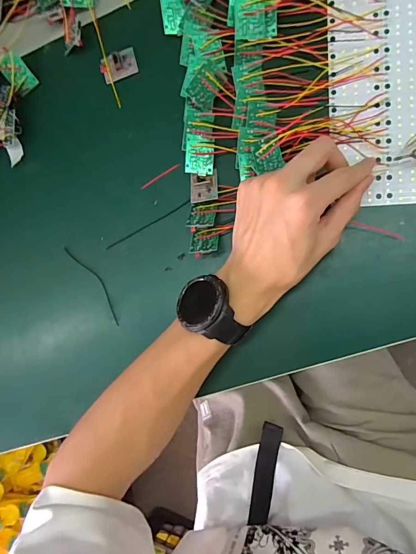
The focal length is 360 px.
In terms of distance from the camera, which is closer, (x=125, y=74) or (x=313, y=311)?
(x=313, y=311)

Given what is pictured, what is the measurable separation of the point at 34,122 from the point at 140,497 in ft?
3.770

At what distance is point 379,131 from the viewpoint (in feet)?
1.027

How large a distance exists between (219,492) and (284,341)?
0.239 metres

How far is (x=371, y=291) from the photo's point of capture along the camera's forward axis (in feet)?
1.028

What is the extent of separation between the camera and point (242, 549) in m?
0.335

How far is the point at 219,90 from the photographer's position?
1.120 ft

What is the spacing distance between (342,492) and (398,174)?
0.342 m

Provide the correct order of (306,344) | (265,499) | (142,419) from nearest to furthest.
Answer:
(142,419)
(306,344)
(265,499)

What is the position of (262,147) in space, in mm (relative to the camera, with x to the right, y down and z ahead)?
(49, -111, 315)

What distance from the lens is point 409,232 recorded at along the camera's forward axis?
0.303 m

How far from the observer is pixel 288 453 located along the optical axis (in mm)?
422

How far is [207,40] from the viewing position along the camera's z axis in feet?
1.122

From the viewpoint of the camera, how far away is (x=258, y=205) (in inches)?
10.85

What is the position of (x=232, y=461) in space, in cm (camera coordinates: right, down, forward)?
(3.3, 23.3, 44.4)

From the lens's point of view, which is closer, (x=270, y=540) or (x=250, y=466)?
(x=270, y=540)

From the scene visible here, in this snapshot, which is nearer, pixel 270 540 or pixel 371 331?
pixel 371 331

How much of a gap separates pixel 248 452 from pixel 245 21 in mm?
459

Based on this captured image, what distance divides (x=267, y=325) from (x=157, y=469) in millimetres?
1071

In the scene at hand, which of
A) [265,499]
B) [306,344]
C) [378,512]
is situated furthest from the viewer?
[265,499]

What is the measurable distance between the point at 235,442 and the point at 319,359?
0.636 feet

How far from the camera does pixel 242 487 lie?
436 mm

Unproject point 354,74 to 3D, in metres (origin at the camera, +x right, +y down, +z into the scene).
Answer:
(0.132, -0.180, 0.321)
